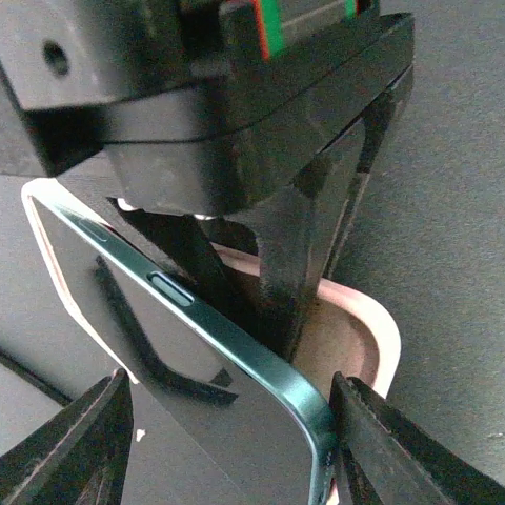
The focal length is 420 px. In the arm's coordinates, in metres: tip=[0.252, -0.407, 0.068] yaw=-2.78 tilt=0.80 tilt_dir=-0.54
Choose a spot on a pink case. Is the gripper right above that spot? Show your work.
Pink case: at (369, 337)
Where the gripper would land: (230, 398)
Offset right in the image: about 0.028 m
Offset up in the image: about 0.014 m
Image right, in the arm's axes = (cos(yaw), sin(yaw)) = (cos(-2.78), sin(-2.78)) = (-0.935, -0.354)
Image up, in the arm's axes = (-sin(yaw), cos(yaw)) = (0.354, -0.935)
Move = offset right * image right + offset up * image up = 0.028 * (-0.935, -0.354) + 0.014 * (0.354, -0.935) = (-0.021, -0.023) m
New position = tip + move = (0.252, -0.407) + (-0.021, -0.023) = (0.231, -0.430) m
Distance to move = sqrt((-0.021)^2 + (-0.023)^2) = 0.031 m
Lined up (within 0.02 m)? 0.031 >= 0.02, so no
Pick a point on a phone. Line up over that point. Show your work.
Phone: at (204, 358)
Where the gripper would land: (230, 398)
Offset right in the image: about -0.004 m
Offset up in the image: about 0.009 m
Image right, in the arm's axes = (cos(yaw), sin(yaw)) = (cos(-2.78), sin(-2.78)) = (-0.935, -0.354)
Image up, in the arm's axes = (-sin(yaw), cos(yaw)) = (0.354, -0.935)
Move = offset right * image right + offset up * image up = -0.004 * (-0.935, -0.354) + 0.009 * (0.354, -0.935) = (0.007, -0.007) m
New position = tip + move = (0.252, -0.407) + (0.007, -0.007) = (0.259, -0.414) m
Distance to move = sqrt(0.007^2 + (-0.007)^2) = 0.010 m
Lined up before the move (within 0.02 m)? 0.010 < 0.02, so yes
